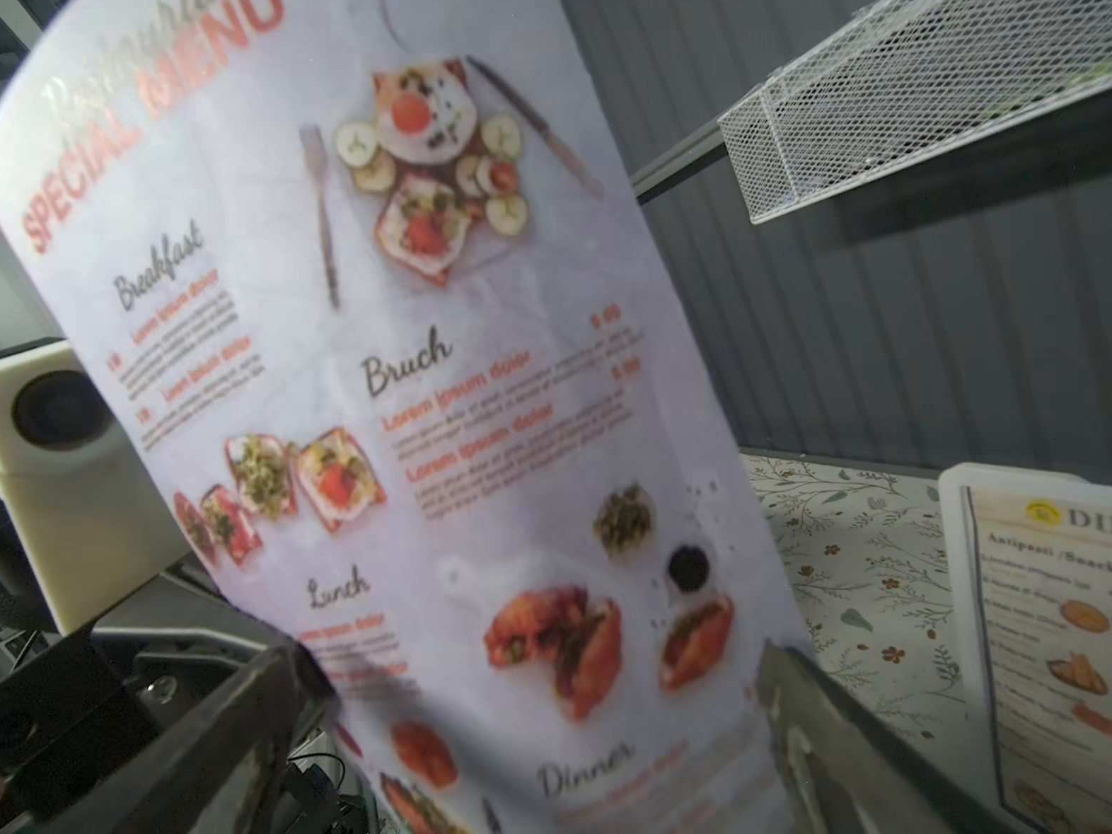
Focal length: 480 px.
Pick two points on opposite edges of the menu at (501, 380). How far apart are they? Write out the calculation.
True span ≈ 11.5 cm
Endpoints: (174, 512), (682, 309)
Span in pixels = √((682 − 174)² + (512 − 309)²) = 547 px
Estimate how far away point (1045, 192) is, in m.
0.410
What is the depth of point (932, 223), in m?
0.485
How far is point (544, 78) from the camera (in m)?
0.079
